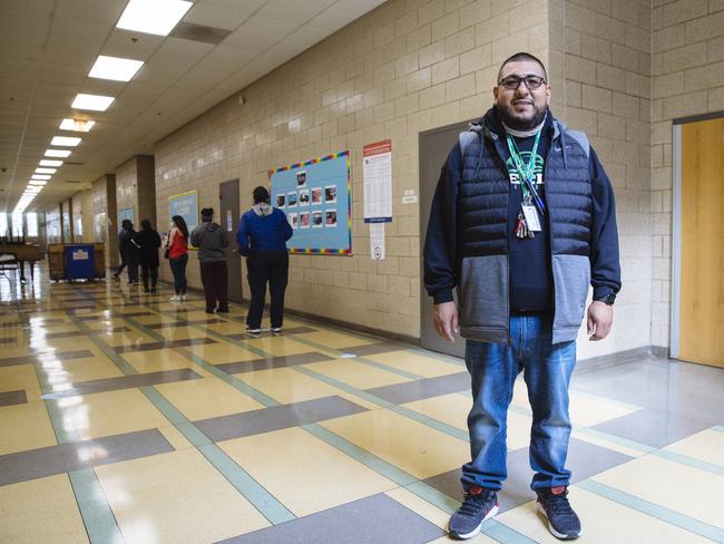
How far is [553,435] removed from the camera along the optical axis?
1.96 m

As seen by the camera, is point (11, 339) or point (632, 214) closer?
point (632, 214)

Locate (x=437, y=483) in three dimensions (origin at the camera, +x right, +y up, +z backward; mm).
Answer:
(311, -873, -2346)

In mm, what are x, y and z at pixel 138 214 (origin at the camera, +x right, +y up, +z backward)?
(-5717, 1468, -14523)

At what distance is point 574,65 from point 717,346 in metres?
2.35

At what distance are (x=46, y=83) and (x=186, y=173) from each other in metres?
3.28

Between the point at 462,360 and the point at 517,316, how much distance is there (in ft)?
8.97

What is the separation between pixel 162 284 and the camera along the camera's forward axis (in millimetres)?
12102

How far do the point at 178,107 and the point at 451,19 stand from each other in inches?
244

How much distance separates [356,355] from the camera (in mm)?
4852

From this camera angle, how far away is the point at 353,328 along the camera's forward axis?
608 centimetres

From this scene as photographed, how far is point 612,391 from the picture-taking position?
3654mm

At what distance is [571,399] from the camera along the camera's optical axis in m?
3.50

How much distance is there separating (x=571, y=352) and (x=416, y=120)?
347 cm

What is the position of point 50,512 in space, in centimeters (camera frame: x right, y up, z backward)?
(-116, -89, -211)

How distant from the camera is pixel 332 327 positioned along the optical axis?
250 inches

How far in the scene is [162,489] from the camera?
2291 mm

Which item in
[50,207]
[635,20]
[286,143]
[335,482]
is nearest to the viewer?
[335,482]

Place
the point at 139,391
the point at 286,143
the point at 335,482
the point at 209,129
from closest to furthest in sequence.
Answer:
the point at 335,482, the point at 139,391, the point at 286,143, the point at 209,129

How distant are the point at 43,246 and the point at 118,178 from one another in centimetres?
2536

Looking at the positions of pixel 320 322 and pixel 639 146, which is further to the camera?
pixel 320 322

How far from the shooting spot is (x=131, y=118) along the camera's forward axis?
1033cm

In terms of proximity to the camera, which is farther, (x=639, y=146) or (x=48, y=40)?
(x=48, y=40)
